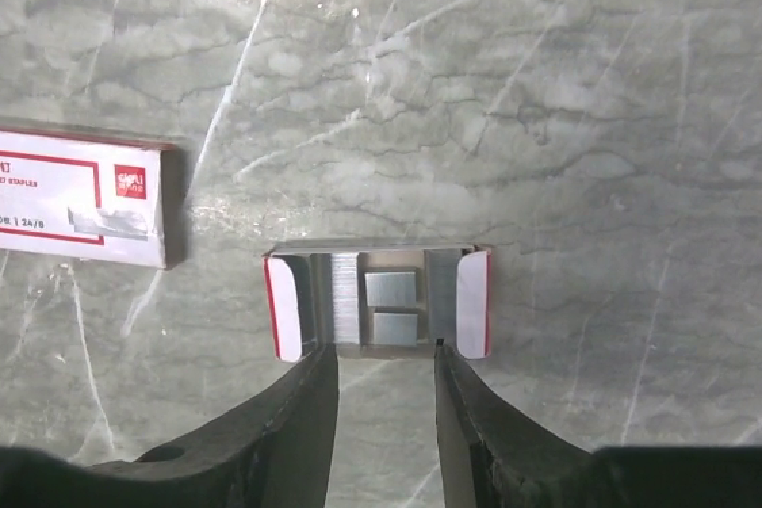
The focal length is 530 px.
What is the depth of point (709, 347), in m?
0.184
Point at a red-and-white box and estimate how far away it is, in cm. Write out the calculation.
Location: (73, 195)
Endpoints: (56, 254), (70, 134)
Apparent span = √((70 − 56)² + (254 − 134)²) = 121 px
Real span ≈ 4.0 cm
Depth = focal length × real span / apparent span = 530 × 4.0 / 121 = 17.5 cm
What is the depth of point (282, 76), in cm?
16.3
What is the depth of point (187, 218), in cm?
18.0
